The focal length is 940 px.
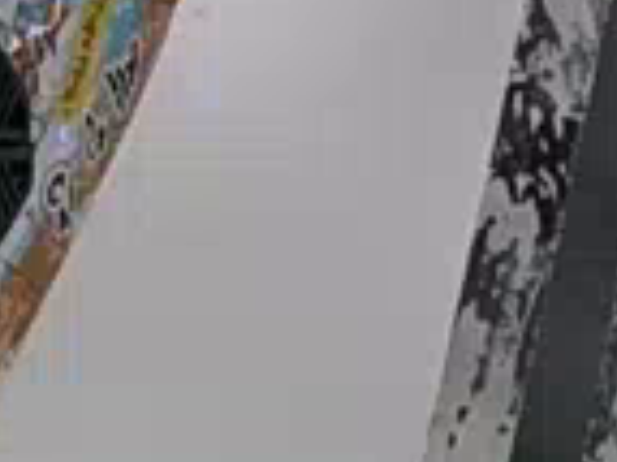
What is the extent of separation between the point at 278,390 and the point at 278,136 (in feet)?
0.323

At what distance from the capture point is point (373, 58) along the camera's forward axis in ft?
1.306

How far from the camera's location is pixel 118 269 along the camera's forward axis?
312mm

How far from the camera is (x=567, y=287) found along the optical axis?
2.107 metres

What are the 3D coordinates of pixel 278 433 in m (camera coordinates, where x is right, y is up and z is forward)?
(-0.012, -0.077, 0.372)

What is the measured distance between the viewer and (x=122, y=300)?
31.4 cm

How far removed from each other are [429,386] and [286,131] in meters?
0.148

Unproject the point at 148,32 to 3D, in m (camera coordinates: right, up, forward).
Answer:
(-0.052, 0.065, 0.300)

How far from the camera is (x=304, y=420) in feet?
1.249

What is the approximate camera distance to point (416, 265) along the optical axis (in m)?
0.428

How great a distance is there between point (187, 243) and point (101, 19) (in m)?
0.088

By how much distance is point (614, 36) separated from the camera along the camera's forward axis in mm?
2228

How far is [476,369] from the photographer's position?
1854 millimetres

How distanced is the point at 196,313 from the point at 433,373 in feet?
0.481

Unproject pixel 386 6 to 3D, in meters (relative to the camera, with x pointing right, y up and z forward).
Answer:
(0.034, 0.098, 0.402)

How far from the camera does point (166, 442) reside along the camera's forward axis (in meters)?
0.332
